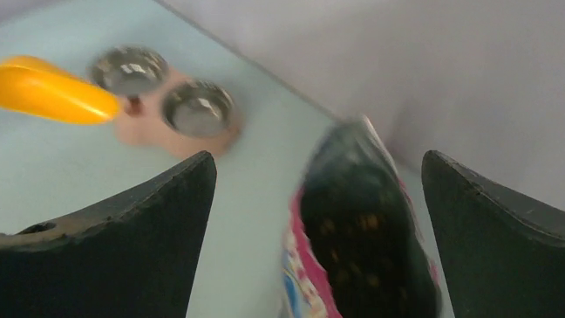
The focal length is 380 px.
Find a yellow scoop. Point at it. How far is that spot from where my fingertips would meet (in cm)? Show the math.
Where the fingertips would meet: at (316, 157), depth ~ 14.9 cm
Yellow scoop: at (21, 85), depth ~ 37.1 cm
Forward = object depth - fingertip depth = 37.1 - 14.9 = 22.2 cm
Right of the fingertips ~ -29.7 cm
Down from the fingertips ~ -4.5 cm
Straight-line distance = sqrt(forward**2 + right**2 + down**2) = sqrt(22.2**2 + (-29.7)**2 + (-4.5)**2) = 37.4 cm
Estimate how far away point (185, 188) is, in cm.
11.7
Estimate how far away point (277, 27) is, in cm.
78.5
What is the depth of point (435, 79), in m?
0.651
